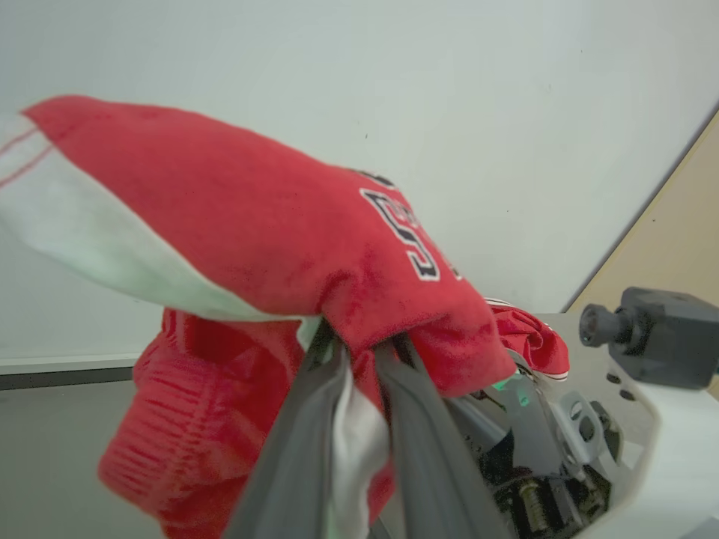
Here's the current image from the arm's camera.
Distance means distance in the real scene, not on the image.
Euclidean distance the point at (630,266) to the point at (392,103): 52 inches.
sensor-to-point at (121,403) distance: 27 inches.
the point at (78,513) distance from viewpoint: 20 inches.
